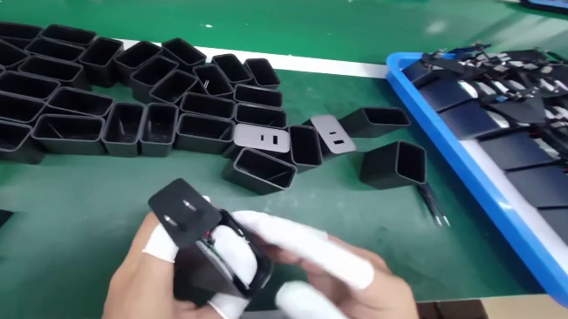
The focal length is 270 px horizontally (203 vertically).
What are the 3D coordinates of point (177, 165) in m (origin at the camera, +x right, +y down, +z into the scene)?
(-0.111, 0.012, 0.285)

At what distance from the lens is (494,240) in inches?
16.43

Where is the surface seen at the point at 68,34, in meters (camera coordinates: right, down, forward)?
(-0.232, -0.177, 0.222)

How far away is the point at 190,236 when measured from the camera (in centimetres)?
14.7

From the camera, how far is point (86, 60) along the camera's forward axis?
0.728 ft

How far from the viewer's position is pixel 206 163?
0.976 ft

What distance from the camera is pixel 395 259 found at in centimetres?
35.2

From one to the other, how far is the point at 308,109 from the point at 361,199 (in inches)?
5.95

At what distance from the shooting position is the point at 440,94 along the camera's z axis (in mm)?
448

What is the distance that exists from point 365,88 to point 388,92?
36 mm

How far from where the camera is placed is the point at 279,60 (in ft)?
1.381

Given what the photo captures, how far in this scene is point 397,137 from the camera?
43.1 centimetres

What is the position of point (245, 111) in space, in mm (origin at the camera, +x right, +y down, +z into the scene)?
(-41, -70, 305)

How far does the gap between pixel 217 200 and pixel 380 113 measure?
226 mm

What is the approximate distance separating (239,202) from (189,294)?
4.68 inches

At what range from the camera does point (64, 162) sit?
237mm
